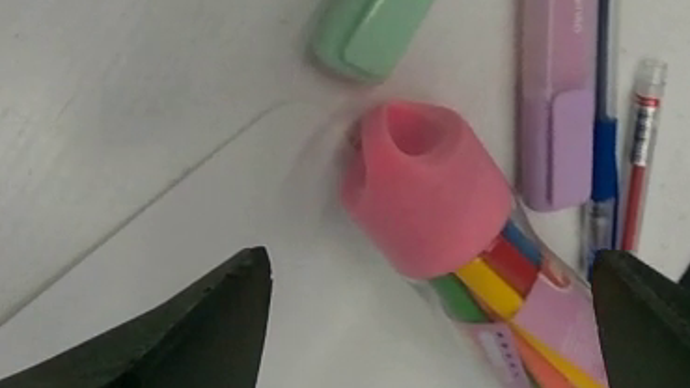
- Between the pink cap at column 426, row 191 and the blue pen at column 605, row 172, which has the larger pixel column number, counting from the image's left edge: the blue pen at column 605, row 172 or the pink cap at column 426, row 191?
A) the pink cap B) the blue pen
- B)
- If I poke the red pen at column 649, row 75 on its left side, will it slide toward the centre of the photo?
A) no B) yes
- A)
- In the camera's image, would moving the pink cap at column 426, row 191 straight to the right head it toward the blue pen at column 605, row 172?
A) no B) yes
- B)
